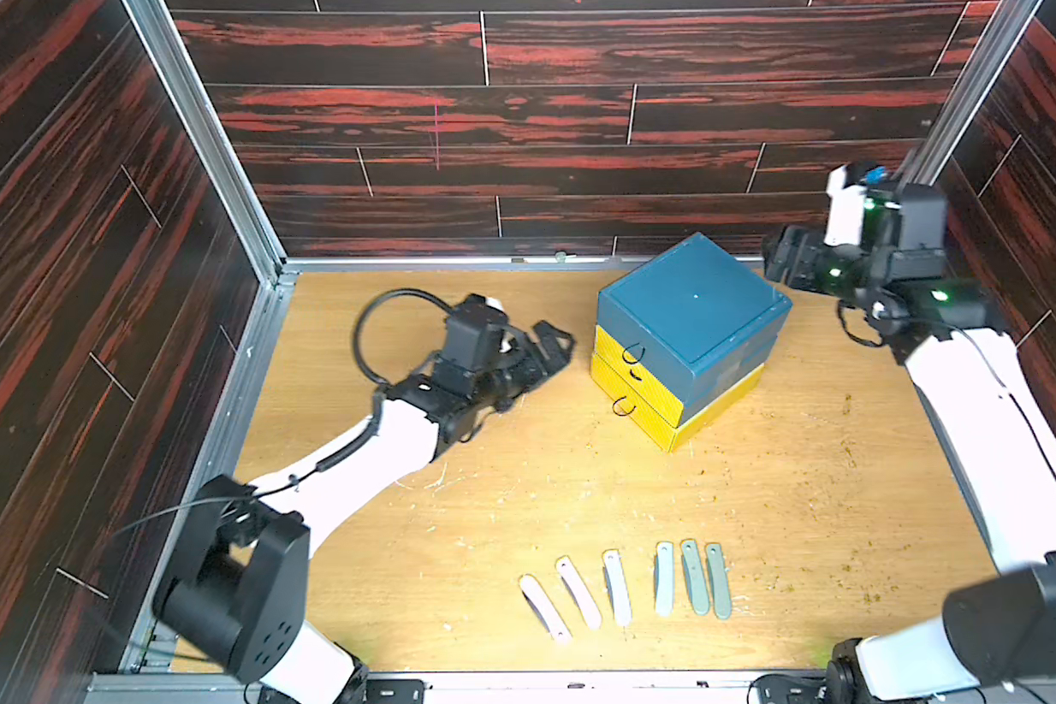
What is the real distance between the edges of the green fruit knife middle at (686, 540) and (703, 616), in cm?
9.8
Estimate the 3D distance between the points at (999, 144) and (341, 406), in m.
1.079
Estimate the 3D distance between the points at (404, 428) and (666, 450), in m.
0.489
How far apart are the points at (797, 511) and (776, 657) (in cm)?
20.9
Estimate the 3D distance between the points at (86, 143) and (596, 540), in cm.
83.8
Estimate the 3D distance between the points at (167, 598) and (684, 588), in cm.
62.5
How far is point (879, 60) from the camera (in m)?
0.936
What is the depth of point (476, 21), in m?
0.882
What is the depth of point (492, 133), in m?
1.016
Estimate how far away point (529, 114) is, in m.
0.997
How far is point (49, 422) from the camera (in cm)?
71.4
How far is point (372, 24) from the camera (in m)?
0.886
